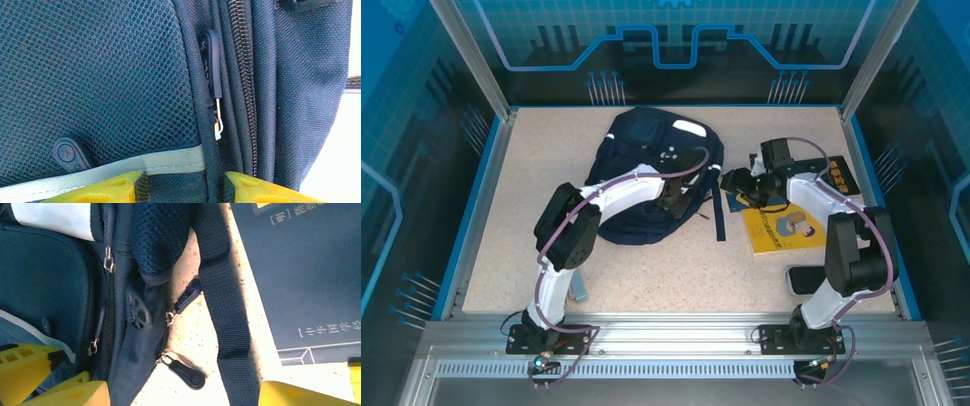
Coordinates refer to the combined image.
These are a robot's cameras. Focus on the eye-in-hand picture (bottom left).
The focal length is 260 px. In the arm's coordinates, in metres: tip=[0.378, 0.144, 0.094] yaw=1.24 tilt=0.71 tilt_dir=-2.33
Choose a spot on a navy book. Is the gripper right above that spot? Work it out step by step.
Navy book: pixel (322, 256)
Going straight down, the gripper lands at: (265, 334)
Gap right in the picture ≈ 0.030 m
Gap up in the picture ≈ 0.048 m
Picture right, in the arm's axes = (cos(yaw), sin(yaw)) = (cos(1.24), sin(1.24)) = (0.325, 0.946)
Picture up, in the arm's axes = (-sin(yaw), cos(yaw)) = (-0.946, 0.325)
Move = gap right × picture right + gap up × picture up = 0.030 × (0.325, 0.946) + 0.048 × (-0.946, 0.325) = (-0.036, 0.044) m
New position = tip + move = (0.378, 0.144) + (-0.036, 0.044) = (0.342, 0.188) m
Distance to move = √((-0.036)² + 0.044²) = 0.057 m
Lined up (within 0.02 m)? 0.057 ≥ 0.02, so no
